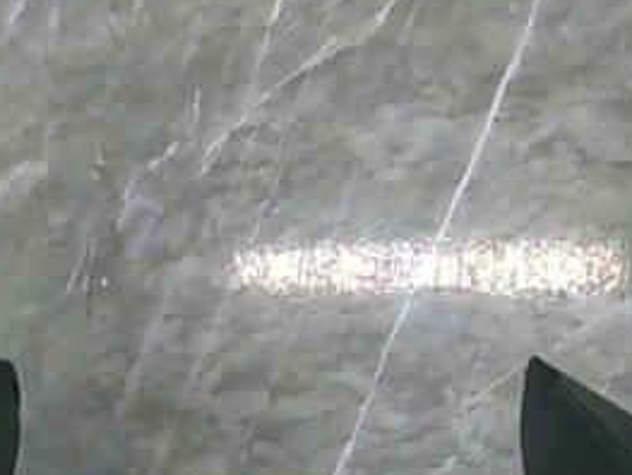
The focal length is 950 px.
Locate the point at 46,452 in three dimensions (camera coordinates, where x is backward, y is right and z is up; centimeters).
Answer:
(-42.1, -12.2, -9.7)

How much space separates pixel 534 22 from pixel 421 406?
0.14 metres

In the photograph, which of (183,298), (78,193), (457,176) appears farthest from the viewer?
(78,193)

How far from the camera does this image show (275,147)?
0.38 m

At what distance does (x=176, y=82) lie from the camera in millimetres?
413

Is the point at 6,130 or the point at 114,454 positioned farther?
the point at 6,130

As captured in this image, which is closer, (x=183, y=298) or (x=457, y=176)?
(x=457, y=176)

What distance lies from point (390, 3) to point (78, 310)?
191 mm

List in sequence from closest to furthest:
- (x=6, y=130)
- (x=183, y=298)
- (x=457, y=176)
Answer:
1. (x=457, y=176)
2. (x=183, y=298)
3. (x=6, y=130)

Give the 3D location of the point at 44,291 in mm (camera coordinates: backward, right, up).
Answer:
(-434, -126, -25)

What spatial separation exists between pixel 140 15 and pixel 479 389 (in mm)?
230

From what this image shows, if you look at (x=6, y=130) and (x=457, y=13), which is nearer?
(x=457, y=13)

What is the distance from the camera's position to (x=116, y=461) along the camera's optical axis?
0.40 meters

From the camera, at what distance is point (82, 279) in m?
0.42

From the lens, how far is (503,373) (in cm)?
32.1

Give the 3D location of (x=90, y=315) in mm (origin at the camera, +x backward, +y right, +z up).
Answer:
(-418, -101, -35)

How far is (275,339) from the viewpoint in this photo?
0.37m

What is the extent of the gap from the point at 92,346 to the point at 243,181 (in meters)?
0.10

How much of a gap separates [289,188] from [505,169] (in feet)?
0.29

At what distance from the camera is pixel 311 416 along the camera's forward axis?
35.6 centimetres

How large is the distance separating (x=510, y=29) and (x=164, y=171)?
0.16 meters

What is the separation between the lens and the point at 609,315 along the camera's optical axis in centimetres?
30.7

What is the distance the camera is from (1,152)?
463 mm
